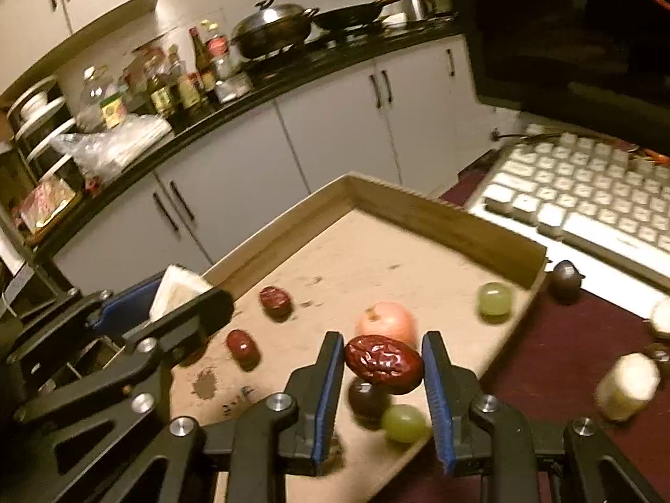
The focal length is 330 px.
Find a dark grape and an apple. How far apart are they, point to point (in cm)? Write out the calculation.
Dark grape: at (366, 399), depth ≈ 16.1 cm
Apple: at (390, 317), depth ≈ 18.4 cm
Offset in the image plane ≈ 4.3 cm
Depth offset = 18.4 - 16.1 = 2.3 cm
Total distance = √(offset in the image plane² + depth offset²) = √(4.3² + 2.3²) = 4.9 cm
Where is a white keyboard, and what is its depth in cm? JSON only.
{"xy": [649, 219], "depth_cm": 19.4}
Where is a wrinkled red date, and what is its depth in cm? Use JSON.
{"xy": [384, 364], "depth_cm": 10.9}
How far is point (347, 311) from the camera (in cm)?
23.0
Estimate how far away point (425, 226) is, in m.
0.266
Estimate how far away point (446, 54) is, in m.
1.139
